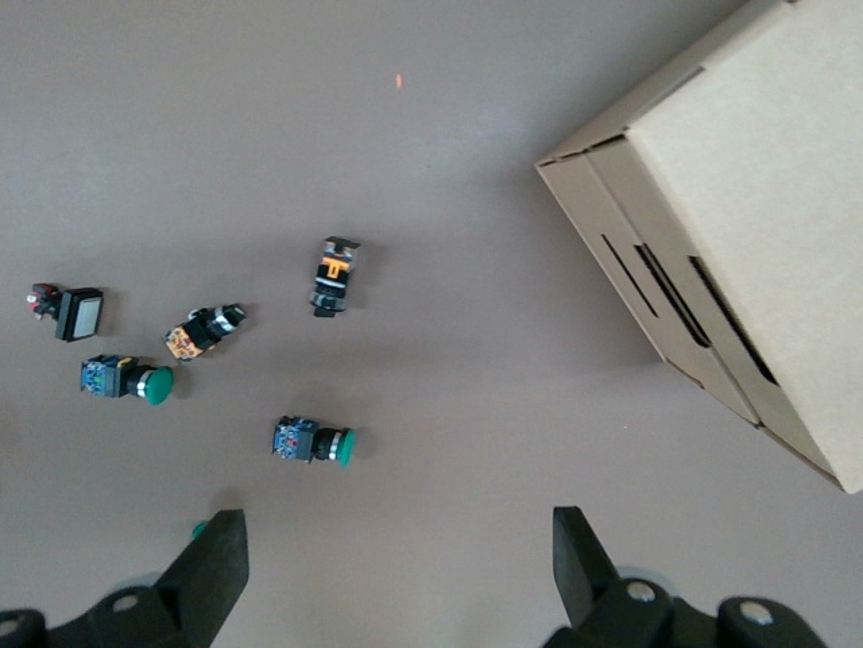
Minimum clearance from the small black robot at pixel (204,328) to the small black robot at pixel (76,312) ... 69 millimetres
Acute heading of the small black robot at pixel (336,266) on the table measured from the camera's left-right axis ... 75°
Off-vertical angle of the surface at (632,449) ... 90°
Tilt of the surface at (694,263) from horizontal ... 89°
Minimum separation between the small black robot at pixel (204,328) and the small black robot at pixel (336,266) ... 72 millimetres
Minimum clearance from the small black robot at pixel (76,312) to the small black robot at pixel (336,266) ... 210 millimetres
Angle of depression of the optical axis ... 77°
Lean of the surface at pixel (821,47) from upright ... 89°
